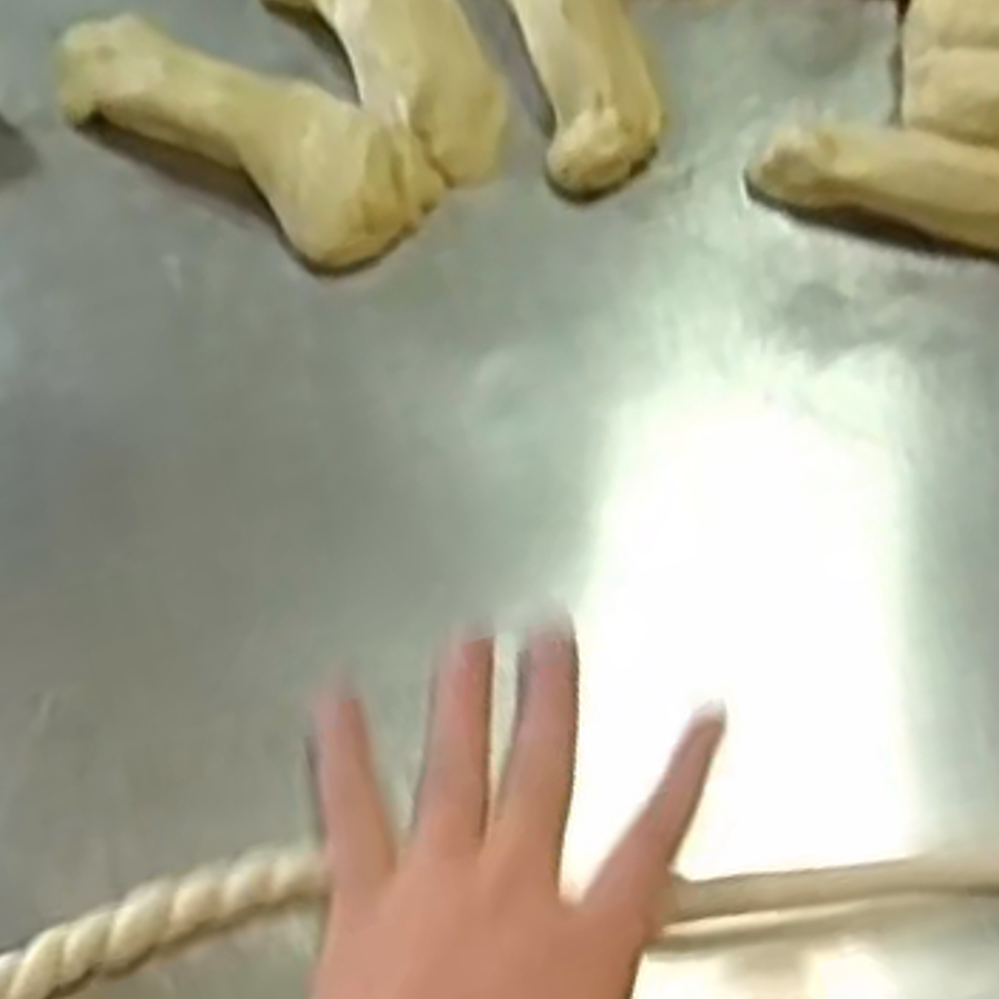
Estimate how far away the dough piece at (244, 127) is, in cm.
59.0
